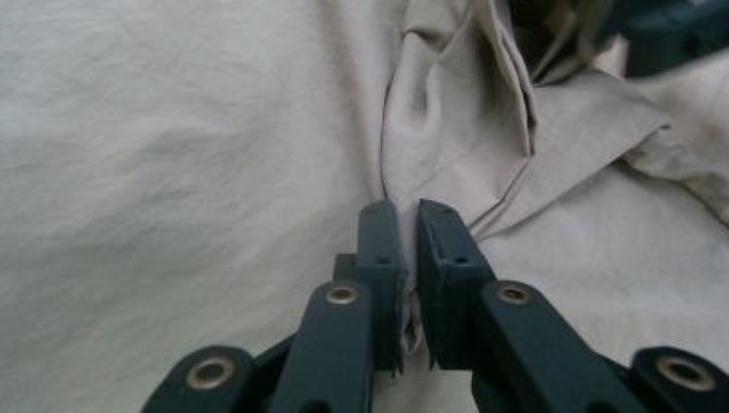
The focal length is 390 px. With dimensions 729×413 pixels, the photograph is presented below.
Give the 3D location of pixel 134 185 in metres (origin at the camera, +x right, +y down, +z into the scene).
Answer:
(-0.071, -0.007, 0.120)

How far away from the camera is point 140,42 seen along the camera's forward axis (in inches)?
5.78

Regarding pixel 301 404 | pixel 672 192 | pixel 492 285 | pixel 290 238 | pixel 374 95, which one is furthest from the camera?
pixel 672 192

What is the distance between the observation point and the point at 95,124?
12.9 centimetres

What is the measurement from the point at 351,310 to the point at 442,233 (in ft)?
0.106

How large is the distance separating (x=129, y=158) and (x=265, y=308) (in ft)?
0.222

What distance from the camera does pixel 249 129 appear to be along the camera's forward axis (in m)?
0.125

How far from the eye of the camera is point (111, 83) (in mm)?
137

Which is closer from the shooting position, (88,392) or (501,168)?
(88,392)

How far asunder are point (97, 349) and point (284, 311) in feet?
0.155

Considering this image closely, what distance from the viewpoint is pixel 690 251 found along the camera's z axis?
0.526 ft

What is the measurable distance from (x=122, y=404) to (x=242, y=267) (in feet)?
0.144

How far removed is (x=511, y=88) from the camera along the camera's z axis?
0.517 feet

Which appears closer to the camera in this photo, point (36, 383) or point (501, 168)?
point (36, 383)

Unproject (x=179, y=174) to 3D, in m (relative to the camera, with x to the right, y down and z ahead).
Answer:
(-0.060, -0.010, 0.126)

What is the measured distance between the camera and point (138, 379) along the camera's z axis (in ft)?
0.314

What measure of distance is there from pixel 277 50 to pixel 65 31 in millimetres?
75

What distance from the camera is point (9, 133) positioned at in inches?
4.68

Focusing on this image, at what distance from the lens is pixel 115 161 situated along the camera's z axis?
0.402ft

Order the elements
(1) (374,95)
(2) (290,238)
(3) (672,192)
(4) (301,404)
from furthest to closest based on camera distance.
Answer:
1. (3) (672,192)
2. (1) (374,95)
3. (2) (290,238)
4. (4) (301,404)

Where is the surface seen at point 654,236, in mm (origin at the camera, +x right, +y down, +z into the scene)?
(121, 13, 159)

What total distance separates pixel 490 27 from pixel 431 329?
137 millimetres

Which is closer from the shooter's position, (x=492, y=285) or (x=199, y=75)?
(x=492, y=285)
